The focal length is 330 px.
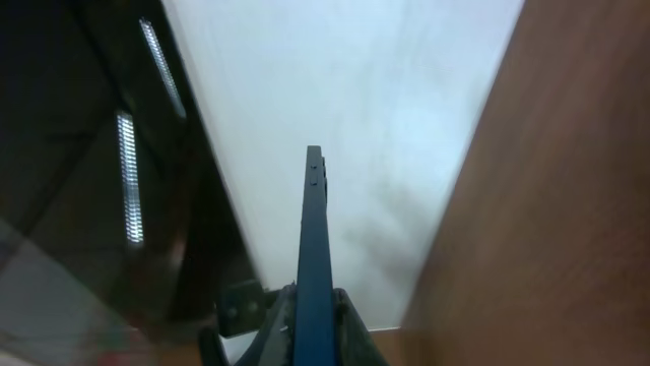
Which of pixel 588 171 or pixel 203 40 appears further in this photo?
pixel 203 40

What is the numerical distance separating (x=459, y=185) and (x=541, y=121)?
207mm

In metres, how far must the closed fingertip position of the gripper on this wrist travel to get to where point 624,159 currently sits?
0.28

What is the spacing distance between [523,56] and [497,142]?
0.10 metres

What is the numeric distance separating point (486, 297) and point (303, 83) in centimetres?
38.4

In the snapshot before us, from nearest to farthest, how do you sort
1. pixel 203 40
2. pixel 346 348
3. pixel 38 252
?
pixel 346 348
pixel 203 40
pixel 38 252

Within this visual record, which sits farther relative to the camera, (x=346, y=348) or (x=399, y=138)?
(x=399, y=138)

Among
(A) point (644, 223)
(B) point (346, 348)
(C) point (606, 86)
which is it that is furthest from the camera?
(C) point (606, 86)

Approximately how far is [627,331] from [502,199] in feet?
0.60

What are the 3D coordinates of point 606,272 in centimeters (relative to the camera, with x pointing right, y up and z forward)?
(23.0, -7.4, 26.4)

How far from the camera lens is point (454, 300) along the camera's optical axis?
567mm

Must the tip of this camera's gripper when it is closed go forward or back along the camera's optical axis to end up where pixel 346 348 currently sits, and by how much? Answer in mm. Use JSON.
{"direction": "back", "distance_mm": 34}

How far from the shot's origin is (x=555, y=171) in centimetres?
31.5

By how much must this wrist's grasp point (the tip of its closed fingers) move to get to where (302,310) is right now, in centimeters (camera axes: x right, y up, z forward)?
(-0.4, 0.5, -1.9)

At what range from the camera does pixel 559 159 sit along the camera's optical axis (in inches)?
12.18

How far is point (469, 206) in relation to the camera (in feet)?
1.62

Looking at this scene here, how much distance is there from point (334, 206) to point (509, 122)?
31.1cm

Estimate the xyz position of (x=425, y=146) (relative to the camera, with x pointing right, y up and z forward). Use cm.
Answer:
(15.6, 5.3, 50.0)

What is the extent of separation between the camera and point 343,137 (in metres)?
0.48

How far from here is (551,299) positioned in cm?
32.7

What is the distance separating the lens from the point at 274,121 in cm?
45.6

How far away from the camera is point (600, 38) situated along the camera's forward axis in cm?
25.9

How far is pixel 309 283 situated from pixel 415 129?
42.7 cm

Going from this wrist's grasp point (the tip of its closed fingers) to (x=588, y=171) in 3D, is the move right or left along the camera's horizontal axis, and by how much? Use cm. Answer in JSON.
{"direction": "right", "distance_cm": 22.6}

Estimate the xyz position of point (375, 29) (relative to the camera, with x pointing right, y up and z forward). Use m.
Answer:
(0.060, 0.171, 0.371)

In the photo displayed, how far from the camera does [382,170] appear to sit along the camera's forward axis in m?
0.53

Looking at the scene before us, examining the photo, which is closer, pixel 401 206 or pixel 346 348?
pixel 346 348
